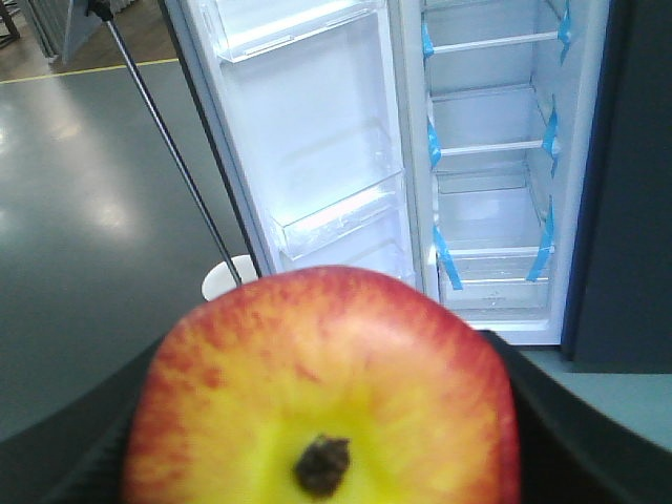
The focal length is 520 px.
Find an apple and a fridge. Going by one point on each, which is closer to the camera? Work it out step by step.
Apple: at (320, 383), depth ≈ 8.2 cm
Fridge: at (402, 139), depth ≈ 101.5 cm
Depths: 8.2 < 101.5
Answer: apple
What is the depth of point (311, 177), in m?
0.975
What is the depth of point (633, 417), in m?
1.301
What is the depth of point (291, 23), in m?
0.792
